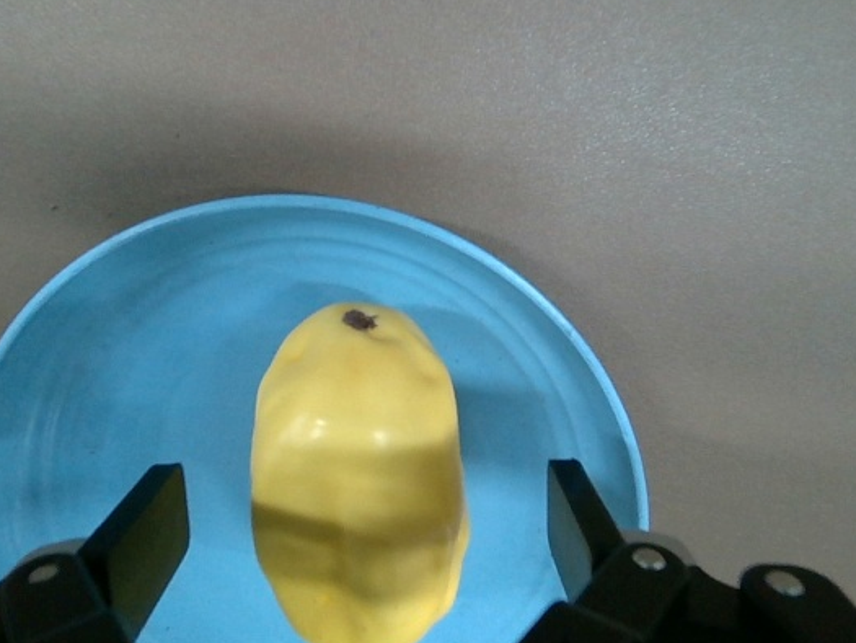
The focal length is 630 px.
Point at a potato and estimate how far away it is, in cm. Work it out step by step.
Location: (357, 474)
Edge pixels: (251, 477), (463, 477)
Apparent span = 463 − 251 = 212 px
Physical span ≈ 4.7 cm
Distance from the camera = focal length × physical span / apparent span = 630 × 4.7 / 212 = 14.0 cm
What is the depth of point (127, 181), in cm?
18.2
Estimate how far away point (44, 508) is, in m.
0.187
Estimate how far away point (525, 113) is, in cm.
17.5
